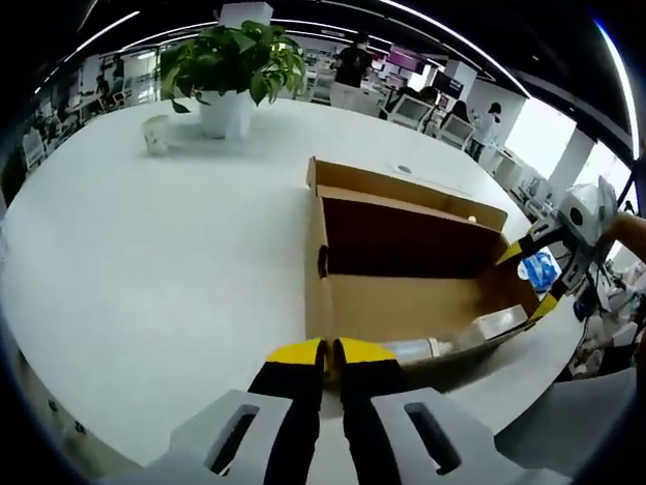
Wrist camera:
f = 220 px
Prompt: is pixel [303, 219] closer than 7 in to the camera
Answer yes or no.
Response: no

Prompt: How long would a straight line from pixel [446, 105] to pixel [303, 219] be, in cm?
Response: 423.1 cm

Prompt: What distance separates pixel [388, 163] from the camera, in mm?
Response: 534 mm

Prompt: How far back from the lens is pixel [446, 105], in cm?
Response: 292.5 cm

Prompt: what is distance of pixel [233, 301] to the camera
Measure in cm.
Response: 20.9 cm

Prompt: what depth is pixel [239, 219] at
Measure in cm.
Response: 29.0 cm

